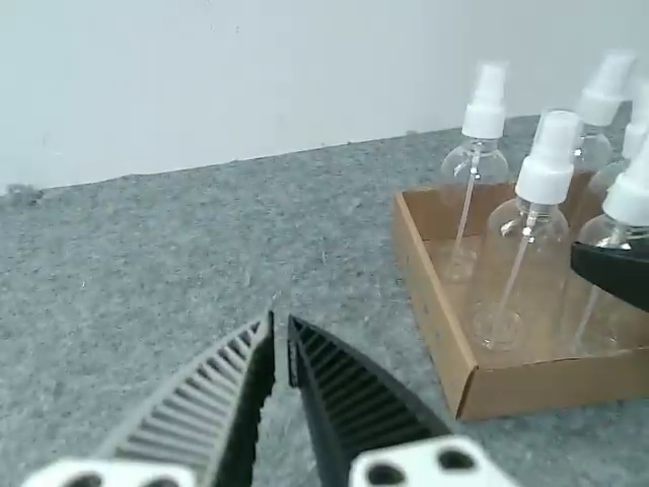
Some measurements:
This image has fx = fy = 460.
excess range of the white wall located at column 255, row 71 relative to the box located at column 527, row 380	25.3 centimetres.
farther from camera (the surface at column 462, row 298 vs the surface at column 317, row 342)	The surface at column 462, row 298.
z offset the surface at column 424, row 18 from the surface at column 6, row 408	20.1 centimetres.
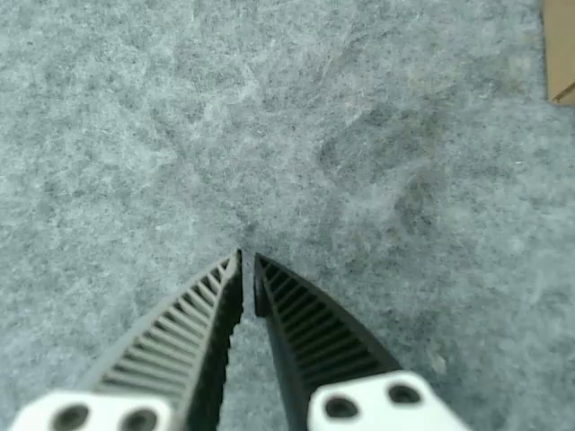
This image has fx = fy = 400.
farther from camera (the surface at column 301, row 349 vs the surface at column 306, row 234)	The surface at column 306, row 234.
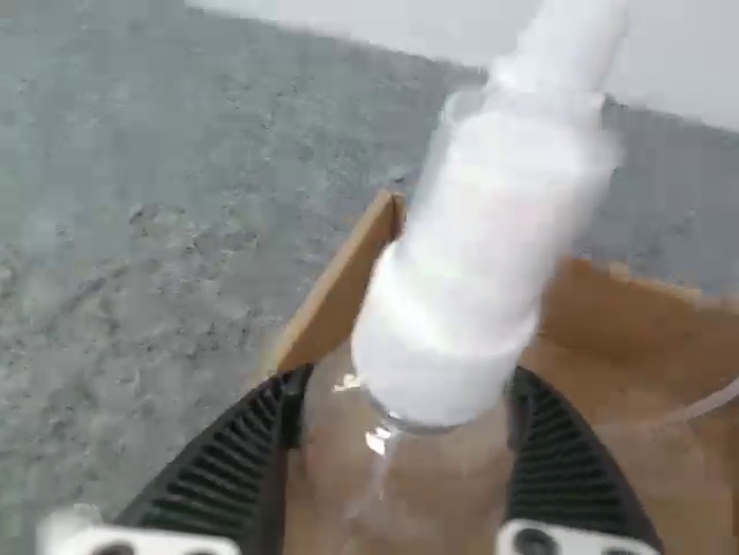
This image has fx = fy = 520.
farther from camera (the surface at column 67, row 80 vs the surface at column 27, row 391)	The surface at column 67, row 80.
